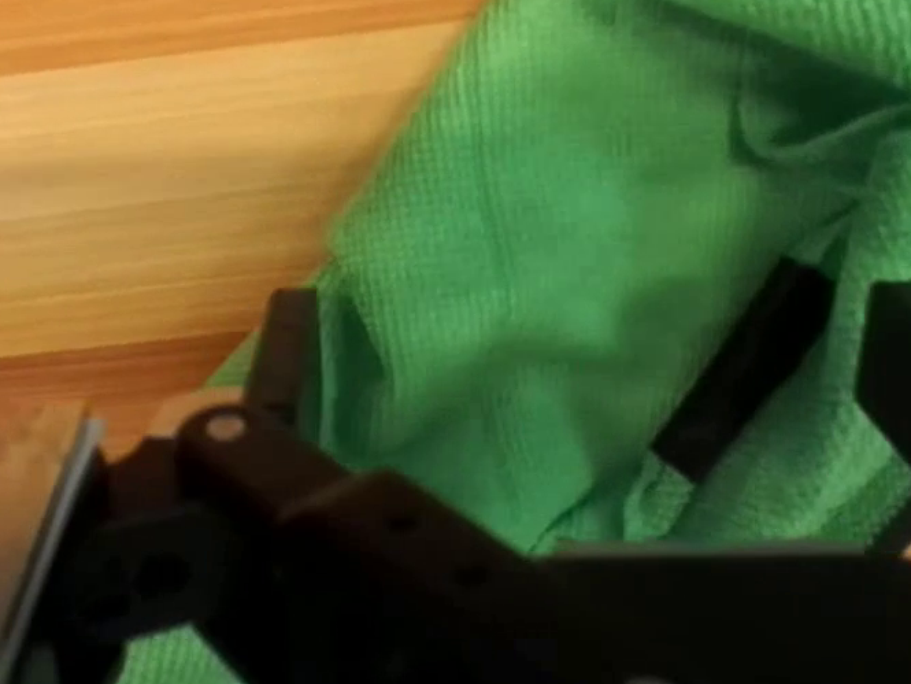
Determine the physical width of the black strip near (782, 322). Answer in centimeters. Roughly 1.3 cm.
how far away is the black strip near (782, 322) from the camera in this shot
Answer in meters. Roughly 0.197 m.
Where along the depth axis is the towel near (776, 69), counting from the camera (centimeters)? Roughly 18.7 cm.
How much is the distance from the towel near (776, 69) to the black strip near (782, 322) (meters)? Roughly 0.050 m.
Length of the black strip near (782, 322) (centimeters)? Roughly 4.9 cm.
